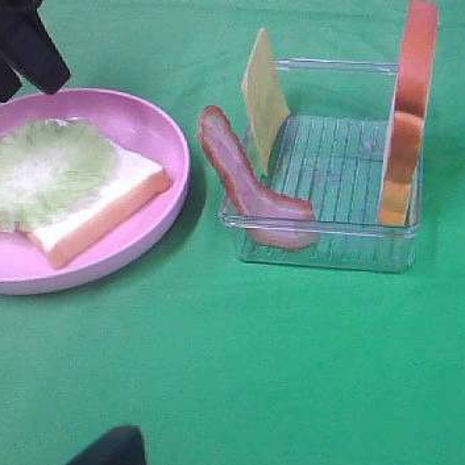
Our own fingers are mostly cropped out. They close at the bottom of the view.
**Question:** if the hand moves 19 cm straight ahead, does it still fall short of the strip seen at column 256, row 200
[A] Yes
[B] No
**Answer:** A

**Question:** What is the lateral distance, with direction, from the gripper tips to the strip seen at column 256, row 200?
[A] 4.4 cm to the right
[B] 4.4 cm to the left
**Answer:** B

